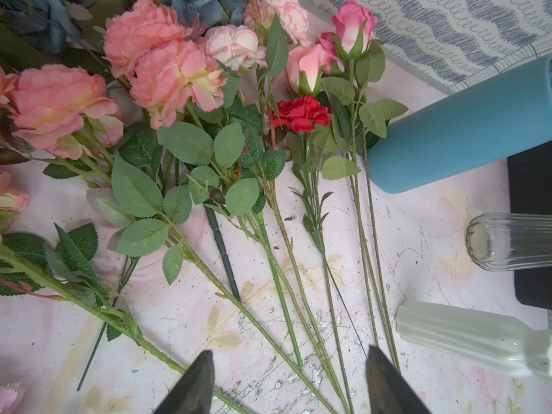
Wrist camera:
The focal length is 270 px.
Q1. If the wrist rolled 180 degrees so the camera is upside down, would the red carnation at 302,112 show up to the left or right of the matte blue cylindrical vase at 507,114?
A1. Right.

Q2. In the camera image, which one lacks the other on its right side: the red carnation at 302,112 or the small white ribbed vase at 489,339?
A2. The small white ribbed vase.

